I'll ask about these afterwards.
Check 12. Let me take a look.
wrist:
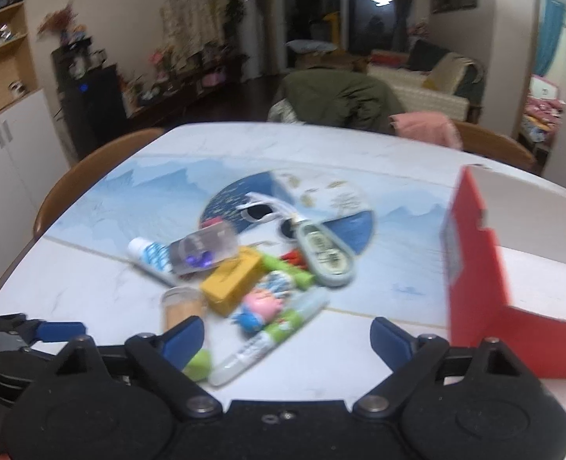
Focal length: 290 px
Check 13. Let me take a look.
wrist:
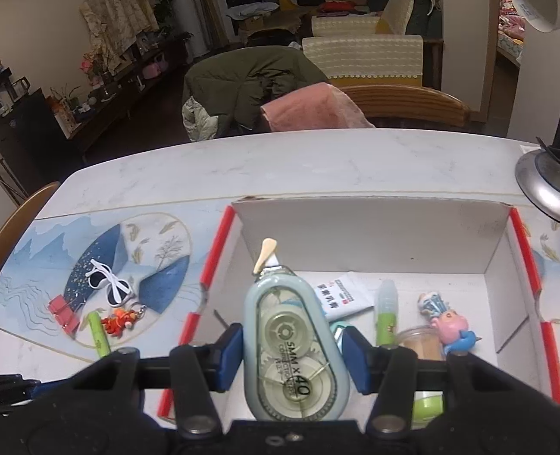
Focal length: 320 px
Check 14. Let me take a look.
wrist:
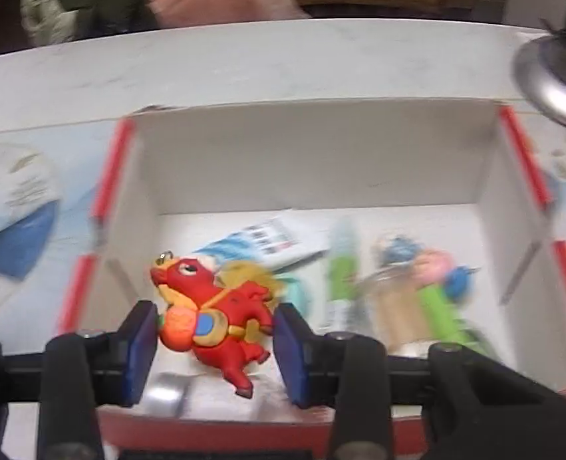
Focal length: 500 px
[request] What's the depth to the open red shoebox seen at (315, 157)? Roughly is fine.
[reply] 0.38 metres
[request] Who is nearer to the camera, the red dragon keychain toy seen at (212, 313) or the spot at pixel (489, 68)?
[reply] the red dragon keychain toy seen at (212, 313)
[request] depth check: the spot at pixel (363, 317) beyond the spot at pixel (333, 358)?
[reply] yes
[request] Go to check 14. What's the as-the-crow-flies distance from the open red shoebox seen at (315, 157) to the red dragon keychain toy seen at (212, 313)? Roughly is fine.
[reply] 0.25 metres
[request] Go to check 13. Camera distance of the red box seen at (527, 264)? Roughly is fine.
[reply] 0.21 metres
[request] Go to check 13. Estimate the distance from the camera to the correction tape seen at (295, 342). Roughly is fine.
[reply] 0.13 metres
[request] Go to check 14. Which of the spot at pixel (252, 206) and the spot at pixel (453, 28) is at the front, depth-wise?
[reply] the spot at pixel (252, 206)
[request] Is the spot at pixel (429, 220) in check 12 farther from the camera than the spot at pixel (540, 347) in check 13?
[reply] yes
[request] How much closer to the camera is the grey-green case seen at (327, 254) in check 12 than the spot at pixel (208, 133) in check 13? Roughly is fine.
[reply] 0.93 metres
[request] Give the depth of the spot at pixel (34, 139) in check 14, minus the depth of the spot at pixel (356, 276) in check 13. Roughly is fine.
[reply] 0.14 metres
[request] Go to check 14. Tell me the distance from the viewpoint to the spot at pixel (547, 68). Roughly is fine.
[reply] 0.49 metres
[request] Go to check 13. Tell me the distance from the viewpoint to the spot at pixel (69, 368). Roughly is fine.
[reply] 0.34 metres
